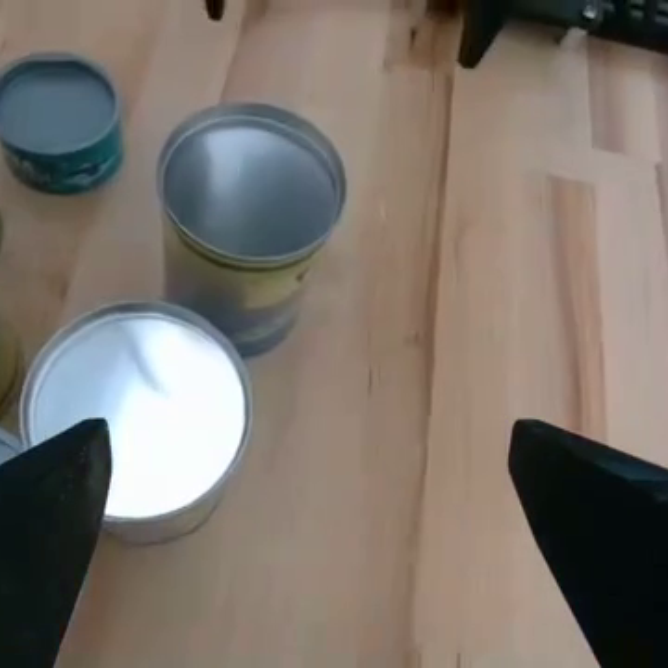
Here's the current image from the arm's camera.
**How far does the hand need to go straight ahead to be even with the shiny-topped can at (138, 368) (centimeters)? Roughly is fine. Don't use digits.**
Seven centimetres.

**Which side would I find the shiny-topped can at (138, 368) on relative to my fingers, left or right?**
Left.

